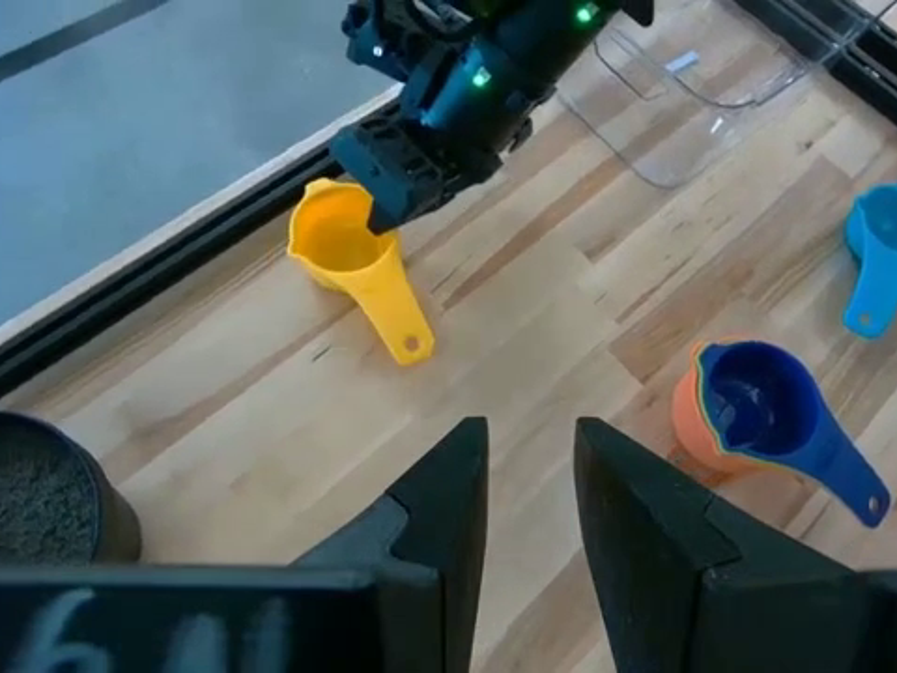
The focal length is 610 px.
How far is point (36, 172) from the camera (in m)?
1.39
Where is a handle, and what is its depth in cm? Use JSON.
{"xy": [395, 320], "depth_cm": 39.6}
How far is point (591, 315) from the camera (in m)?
0.45
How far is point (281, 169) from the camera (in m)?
0.45
